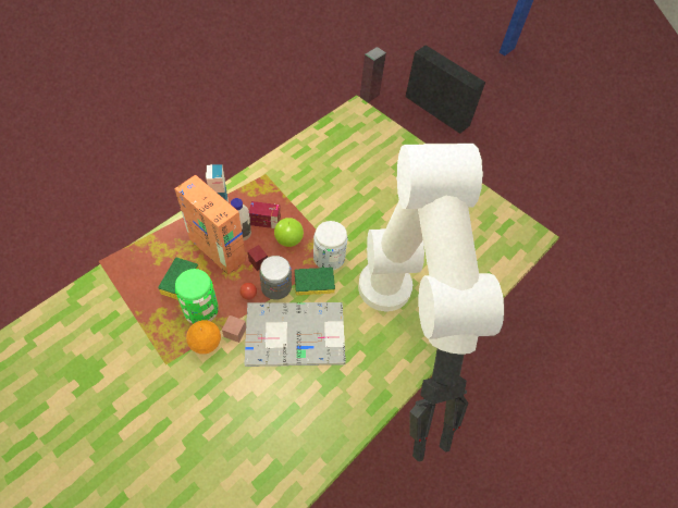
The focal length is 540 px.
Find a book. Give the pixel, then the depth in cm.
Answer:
(294, 334), 131.2 cm

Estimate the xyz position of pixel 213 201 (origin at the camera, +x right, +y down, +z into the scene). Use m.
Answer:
(-0.293, -0.122, 1.264)

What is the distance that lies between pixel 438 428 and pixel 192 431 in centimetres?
94.0

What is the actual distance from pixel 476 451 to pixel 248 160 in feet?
4.979

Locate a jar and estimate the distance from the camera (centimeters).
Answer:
(196,296), 121.2 centimeters

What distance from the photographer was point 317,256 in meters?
1.394

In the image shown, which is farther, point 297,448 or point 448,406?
point 297,448

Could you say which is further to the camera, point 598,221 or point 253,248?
point 598,221

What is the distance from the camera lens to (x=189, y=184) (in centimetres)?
128.8

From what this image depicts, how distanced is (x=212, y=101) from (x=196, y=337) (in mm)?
1695

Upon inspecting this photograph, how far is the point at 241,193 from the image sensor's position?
5.101ft

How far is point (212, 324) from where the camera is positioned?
1.259 meters

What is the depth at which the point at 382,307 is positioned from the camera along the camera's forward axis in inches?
53.34

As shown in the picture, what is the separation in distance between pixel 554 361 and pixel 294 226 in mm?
1170

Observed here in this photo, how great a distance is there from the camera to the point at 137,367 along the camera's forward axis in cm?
125.5

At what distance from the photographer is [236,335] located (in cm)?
127.1

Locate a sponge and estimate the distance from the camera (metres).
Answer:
(315,281), 1.382 metres

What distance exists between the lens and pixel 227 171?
2.385 metres

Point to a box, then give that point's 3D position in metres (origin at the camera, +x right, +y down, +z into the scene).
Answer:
(211, 223), at (-0.293, -0.070, 1.244)

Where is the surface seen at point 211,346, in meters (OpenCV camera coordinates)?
(-0.293, 0.212, 1.241)

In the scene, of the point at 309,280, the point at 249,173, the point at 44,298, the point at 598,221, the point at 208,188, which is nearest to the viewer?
the point at 208,188
